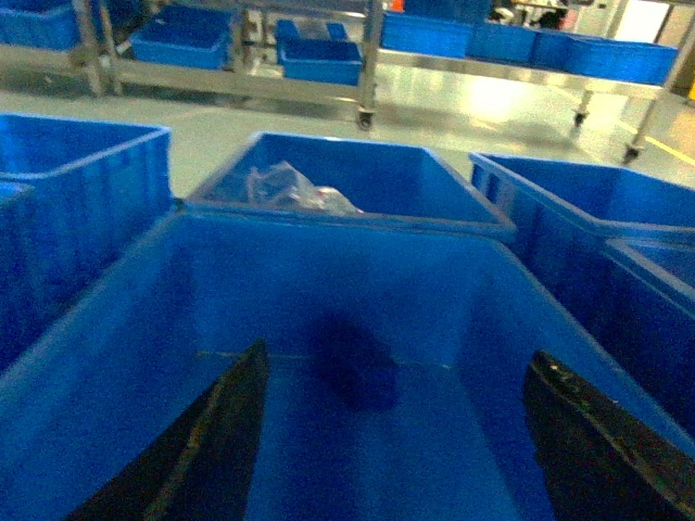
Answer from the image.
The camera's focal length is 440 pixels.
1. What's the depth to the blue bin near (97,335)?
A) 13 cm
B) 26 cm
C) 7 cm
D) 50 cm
B) 26 cm
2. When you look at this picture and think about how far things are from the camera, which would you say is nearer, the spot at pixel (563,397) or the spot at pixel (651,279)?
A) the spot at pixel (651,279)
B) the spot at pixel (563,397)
B) the spot at pixel (563,397)
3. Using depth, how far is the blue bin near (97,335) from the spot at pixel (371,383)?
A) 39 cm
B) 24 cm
B) 24 cm
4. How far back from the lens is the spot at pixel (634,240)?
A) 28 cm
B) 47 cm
B) 47 cm
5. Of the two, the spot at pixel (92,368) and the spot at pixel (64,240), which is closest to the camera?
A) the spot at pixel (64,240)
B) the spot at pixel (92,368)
B) the spot at pixel (92,368)
